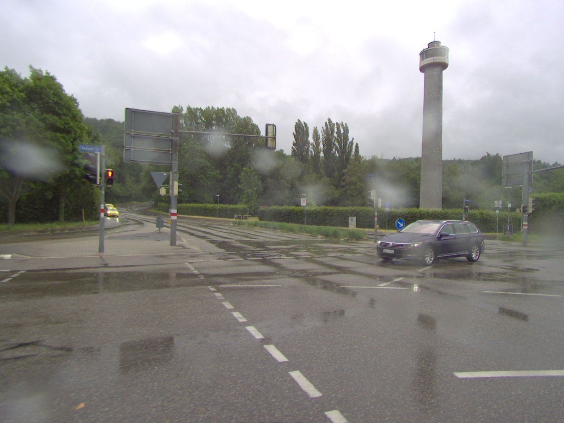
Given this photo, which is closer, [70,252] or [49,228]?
[70,252]

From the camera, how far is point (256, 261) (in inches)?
418

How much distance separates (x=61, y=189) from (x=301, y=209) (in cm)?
3096

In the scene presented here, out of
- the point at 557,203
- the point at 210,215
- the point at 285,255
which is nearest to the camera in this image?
the point at 285,255

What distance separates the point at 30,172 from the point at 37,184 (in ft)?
4.57

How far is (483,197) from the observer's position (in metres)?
68.9

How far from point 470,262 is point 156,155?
13713 millimetres

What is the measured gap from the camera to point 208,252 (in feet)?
41.7

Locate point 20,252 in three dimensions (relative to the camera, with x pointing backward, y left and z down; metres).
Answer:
(-10.68, 8.20, 1.23)

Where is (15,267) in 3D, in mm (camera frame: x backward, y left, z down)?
(-8733, 6843, 1382)

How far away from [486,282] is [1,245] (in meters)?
14.6

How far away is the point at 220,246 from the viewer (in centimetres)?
1475

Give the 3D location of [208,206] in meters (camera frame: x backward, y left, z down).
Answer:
(-73.90, 15.71, -1.02)

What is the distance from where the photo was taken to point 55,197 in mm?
37529

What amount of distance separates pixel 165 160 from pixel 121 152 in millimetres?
1963

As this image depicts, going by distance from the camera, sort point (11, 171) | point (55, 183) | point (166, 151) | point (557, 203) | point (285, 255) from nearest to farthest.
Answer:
point (285, 255)
point (166, 151)
point (11, 171)
point (557, 203)
point (55, 183)

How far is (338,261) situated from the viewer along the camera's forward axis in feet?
36.9

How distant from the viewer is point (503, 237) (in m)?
29.3

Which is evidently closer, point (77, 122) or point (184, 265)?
point (184, 265)

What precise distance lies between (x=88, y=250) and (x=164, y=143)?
20.3 feet

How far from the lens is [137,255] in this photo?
11.2 metres

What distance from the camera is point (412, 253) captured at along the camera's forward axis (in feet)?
37.9

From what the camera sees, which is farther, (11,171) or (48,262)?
(11,171)
